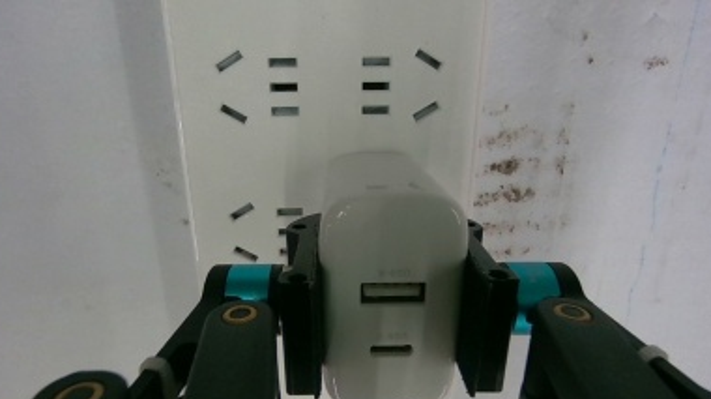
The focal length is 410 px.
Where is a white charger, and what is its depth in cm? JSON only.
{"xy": [391, 227], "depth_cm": 7.8}
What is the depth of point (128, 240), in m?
0.154
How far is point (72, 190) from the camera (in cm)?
14.6
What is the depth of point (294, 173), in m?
0.119
